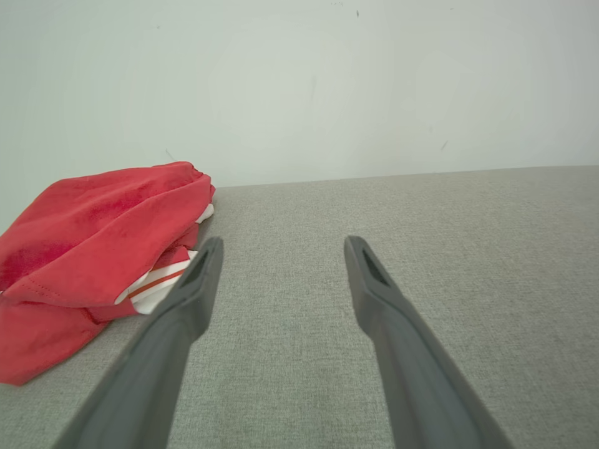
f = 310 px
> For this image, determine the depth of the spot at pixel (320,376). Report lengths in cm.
Approx. 18.7 centimeters
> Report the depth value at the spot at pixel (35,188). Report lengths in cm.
Approx. 63.3 centimeters
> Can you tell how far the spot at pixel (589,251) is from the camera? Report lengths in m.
Approx. 0.264 meters
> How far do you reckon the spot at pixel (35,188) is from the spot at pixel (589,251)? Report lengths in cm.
Approx. 93.2 centimeters
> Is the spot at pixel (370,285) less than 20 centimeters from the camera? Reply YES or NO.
YES
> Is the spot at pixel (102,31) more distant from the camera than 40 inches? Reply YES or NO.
NO
